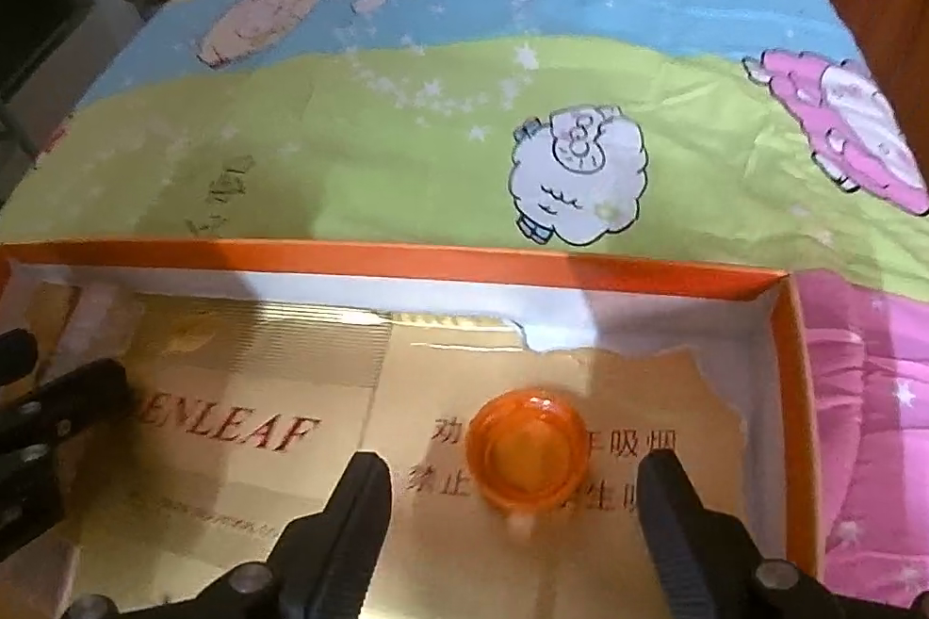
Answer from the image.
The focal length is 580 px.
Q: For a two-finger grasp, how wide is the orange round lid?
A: About 3.1cm.
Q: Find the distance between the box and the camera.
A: About 15.2cm.
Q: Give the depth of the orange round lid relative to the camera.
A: About 14.1cm.
